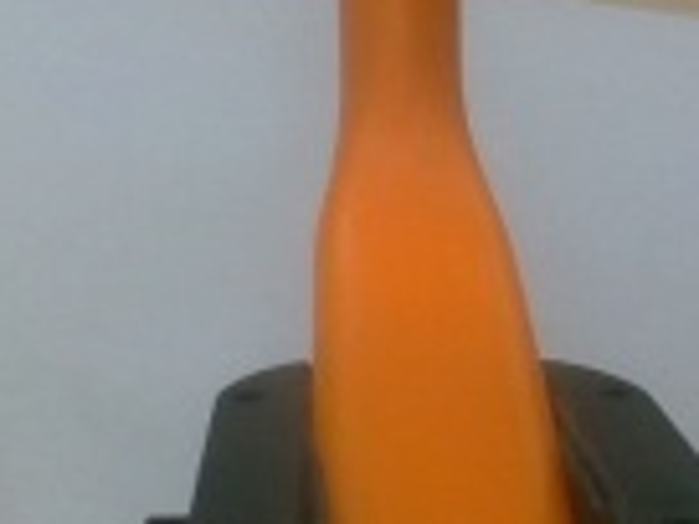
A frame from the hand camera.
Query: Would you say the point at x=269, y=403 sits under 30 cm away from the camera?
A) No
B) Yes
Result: B) Yes
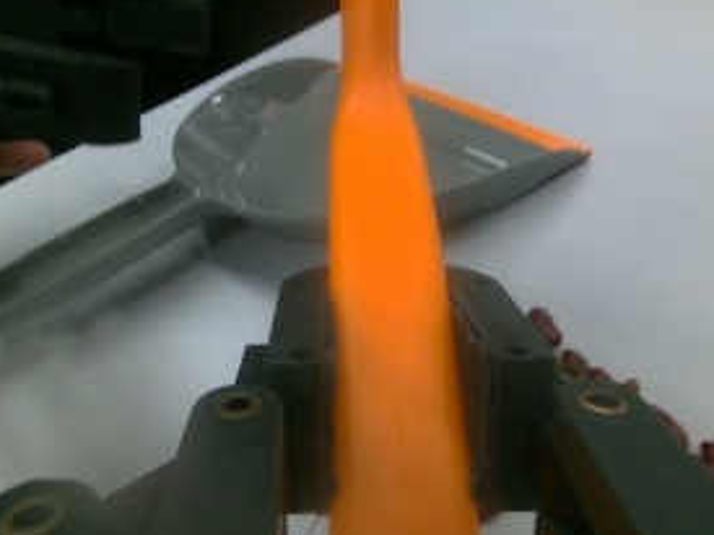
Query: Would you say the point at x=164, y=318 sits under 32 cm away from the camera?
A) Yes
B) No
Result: A) Yes
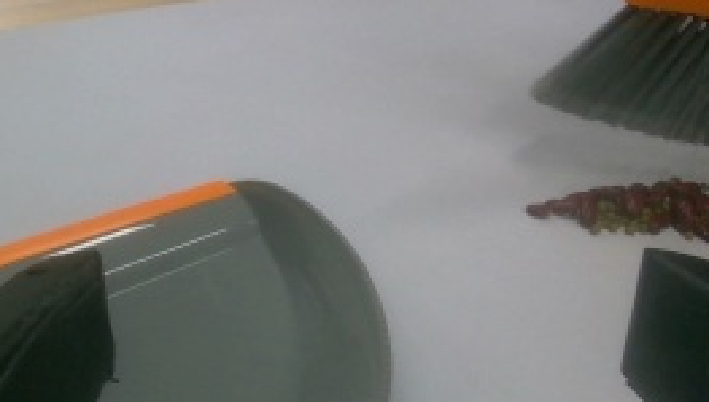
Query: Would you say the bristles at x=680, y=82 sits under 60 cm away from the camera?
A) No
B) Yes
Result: B) Yes
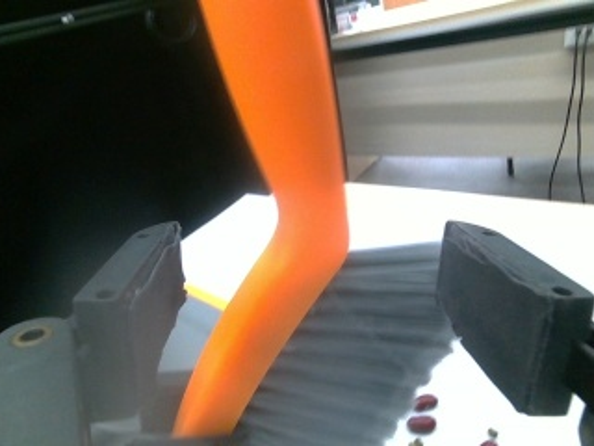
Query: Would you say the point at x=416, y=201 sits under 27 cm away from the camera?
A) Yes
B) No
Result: B) No
